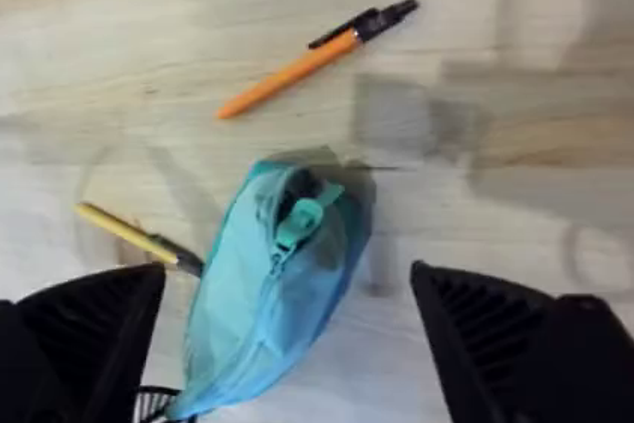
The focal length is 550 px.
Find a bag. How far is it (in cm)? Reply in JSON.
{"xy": [273, 310], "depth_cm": 30.6}
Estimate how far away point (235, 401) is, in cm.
35.7
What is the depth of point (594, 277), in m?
0.292
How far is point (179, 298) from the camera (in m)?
0.468
